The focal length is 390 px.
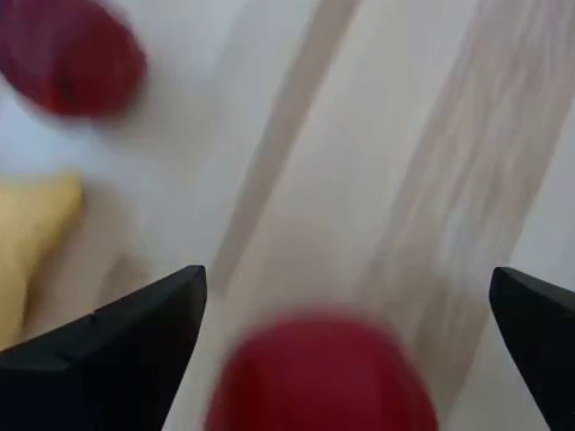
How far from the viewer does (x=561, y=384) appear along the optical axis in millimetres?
77

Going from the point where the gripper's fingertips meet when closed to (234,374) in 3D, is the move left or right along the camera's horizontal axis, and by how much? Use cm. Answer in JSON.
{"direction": "left", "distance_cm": 3.7}

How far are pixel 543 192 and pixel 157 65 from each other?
0.157 m

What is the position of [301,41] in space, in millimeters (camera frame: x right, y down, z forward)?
(6, -69, 155)

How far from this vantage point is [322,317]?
13.9 cm

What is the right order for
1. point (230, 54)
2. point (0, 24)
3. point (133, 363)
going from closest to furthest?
point (133, 363) < point (0, 24) < point (230, 54)

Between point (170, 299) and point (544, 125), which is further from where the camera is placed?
point (544, 125)

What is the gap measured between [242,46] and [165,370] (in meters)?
0.125

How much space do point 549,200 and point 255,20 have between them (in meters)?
0.132

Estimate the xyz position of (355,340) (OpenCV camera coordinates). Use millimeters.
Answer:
(24, 43, 134)

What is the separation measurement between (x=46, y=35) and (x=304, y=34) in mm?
88

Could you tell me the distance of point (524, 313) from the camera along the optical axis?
0.088m

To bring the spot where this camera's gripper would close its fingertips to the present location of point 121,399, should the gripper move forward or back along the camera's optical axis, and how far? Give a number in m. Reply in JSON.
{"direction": "back", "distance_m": 0.037}

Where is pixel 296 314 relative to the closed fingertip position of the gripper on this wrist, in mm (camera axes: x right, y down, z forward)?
(-14, 17, 33)

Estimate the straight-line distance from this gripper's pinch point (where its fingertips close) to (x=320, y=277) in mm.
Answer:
34

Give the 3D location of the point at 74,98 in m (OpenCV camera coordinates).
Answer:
(-0.067, -0.037, 0.127)

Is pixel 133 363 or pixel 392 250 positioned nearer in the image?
pixel 133 363

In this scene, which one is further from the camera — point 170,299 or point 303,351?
point 303,351

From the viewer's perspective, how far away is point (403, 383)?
12.9 cm

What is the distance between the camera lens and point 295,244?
14.4 centimetres

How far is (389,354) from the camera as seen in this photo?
0.132m

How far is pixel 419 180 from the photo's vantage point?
141 millimetres

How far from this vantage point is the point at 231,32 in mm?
160

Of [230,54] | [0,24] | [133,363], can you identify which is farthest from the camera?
[230,54]

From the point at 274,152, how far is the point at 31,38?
82 mm

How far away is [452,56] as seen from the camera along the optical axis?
0.480ft

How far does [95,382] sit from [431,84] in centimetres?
14.1
